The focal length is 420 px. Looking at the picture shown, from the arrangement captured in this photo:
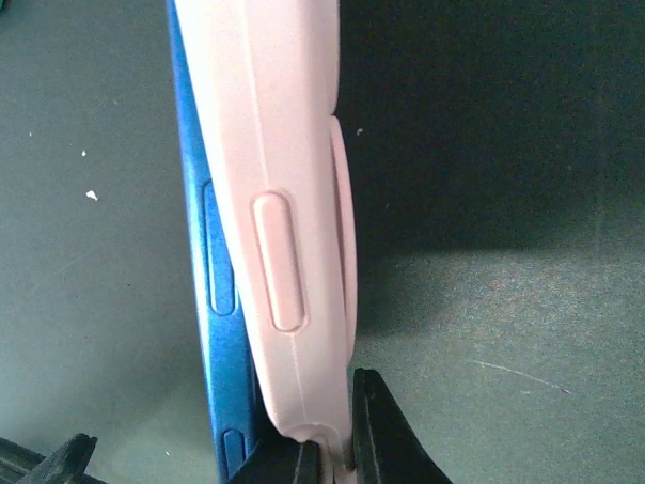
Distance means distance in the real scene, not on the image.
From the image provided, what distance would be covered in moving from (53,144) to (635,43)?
0.191m

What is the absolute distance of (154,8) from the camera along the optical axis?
12.1 cm

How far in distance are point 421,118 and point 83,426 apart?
31.3 cm

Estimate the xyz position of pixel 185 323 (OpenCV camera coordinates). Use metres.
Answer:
(-0.059, 0.035, 0.180)

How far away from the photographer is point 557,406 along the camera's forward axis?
0.117m

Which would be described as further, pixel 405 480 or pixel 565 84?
pixel 565 84

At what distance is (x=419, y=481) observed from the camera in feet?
0.173

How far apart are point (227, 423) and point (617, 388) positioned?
10.1 cm

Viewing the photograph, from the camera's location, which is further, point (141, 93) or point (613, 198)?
point (141, 93)

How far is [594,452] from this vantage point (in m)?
0.118

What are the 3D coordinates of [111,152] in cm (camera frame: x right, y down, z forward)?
(-7.8, -3.3, 15.5)

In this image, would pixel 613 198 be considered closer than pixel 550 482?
Yes

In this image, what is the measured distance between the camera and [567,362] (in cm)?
11.0

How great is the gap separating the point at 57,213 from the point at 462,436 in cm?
19.2

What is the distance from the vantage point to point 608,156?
8.7 centimetres

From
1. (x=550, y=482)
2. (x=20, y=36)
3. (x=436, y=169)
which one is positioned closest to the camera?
(x=436, y=169)

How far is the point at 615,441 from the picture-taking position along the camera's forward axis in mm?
113

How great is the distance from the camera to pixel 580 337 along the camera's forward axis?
10.6 cm

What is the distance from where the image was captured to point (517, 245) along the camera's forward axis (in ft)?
0.338

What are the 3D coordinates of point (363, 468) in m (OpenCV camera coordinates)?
(0.006, 0.034, 0.062)

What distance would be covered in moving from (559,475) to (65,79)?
21.2cm

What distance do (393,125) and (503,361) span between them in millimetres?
73

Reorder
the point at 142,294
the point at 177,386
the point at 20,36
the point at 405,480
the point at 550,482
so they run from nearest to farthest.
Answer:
the point at 405,480 → the point at 550,482 → the point at 20,36 → the point at 142,294 → the point at 177,386
